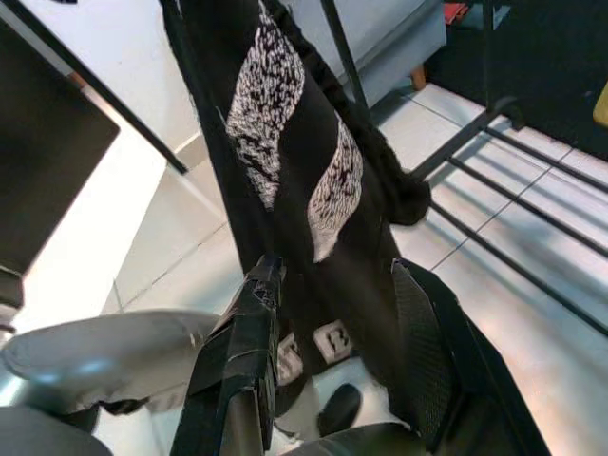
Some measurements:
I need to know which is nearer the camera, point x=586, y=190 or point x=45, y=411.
point x=45, y=411

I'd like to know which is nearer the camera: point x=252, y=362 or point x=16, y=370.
point x=252, y=362

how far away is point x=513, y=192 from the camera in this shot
85.8 centimetres

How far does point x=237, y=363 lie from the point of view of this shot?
7.1 centimetres

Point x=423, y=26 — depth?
89.7 centimetres

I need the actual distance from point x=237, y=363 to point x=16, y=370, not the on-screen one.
31.7 centimetres

